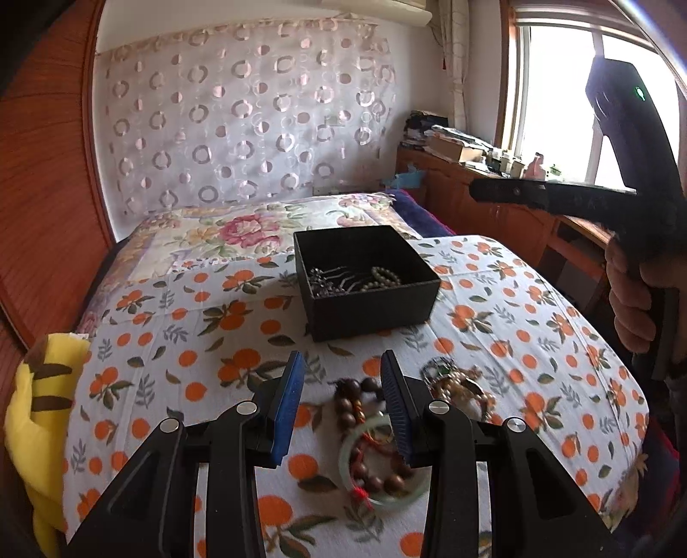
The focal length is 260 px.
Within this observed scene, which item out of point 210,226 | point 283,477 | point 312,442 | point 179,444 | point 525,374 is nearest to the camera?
point 179,444

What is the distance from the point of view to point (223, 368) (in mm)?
219

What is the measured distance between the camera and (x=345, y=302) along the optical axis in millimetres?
225

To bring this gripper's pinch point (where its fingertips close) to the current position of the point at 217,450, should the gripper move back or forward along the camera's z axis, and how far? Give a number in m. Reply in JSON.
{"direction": "back", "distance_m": 0.075}

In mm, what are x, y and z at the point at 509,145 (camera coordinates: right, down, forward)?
(1270, -1120, 1489)

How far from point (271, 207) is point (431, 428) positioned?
4.275 ft

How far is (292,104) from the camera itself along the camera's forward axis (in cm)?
156.5

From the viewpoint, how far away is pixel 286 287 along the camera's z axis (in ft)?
1.039

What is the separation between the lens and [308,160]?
6.199ft

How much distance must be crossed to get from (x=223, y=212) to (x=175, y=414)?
1.234m

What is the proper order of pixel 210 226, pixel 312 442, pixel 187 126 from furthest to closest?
pixel 187 126 → pixel 210 226 → pixel 312 442

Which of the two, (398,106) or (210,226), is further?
(398,106)

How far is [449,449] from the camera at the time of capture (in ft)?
0.179

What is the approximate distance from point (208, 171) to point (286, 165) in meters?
0.614

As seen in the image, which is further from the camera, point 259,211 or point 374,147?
point 374,147

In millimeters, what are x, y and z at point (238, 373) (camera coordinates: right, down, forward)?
(-94, 73, 217)

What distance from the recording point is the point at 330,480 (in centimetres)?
15.0

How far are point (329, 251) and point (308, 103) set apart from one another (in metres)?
1.876

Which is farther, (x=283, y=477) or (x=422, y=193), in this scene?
(x=422, y=193)

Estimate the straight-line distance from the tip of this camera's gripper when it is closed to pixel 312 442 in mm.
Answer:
91

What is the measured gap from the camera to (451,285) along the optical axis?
336 millimetres

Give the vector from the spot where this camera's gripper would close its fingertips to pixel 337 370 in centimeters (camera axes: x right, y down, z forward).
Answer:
(-0.5, 3.5, 9.7)

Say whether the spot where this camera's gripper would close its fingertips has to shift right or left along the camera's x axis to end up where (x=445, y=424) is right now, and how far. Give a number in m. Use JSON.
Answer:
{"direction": "right", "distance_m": 0.029}

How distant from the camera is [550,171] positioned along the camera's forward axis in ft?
3.654

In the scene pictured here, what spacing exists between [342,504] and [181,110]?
7.100ft

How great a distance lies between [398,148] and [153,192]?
6.807 ft

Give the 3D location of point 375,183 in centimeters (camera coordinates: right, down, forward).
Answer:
(27.7, -94.5, 214.6)
